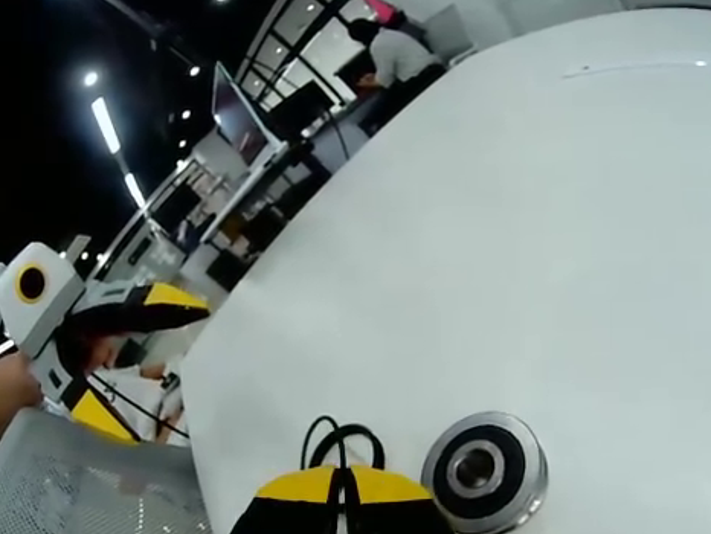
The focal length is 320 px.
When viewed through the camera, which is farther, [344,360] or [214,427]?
[214,427]

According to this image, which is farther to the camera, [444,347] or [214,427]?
[214,427]

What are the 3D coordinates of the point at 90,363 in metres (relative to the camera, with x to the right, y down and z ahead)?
(-0.227, 0.075, 0.199)

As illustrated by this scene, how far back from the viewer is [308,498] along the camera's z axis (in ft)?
0.233

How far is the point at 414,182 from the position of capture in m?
0.335

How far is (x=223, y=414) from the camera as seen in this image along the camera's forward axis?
0.836 ft

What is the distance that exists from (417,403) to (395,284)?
9.8cm

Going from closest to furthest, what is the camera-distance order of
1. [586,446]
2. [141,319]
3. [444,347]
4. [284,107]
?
[586,446]
[444,347]
[141,319]
[284,107]

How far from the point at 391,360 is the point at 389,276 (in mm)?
78

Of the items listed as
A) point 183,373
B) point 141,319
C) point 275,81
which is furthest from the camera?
point 275,81

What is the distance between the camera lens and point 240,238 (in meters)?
3.543

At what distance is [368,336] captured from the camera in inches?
7.88

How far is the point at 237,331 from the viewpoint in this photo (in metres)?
0.380

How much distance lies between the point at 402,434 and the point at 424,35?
242.6 centimetres

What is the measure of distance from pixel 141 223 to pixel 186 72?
7.363ft

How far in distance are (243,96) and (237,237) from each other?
3.188 m

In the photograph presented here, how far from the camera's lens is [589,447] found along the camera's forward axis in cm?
7.4

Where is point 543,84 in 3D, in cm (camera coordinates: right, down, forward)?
(23.9, -24.1, 31.4)

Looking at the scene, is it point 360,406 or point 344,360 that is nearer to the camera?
point 360,406

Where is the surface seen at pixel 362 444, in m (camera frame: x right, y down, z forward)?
(0.004, 0.086, 0.140)

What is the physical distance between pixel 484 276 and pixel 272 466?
6.65 inches

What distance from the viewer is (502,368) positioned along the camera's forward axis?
12.2 cm

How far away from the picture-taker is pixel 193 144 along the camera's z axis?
4.216 metres
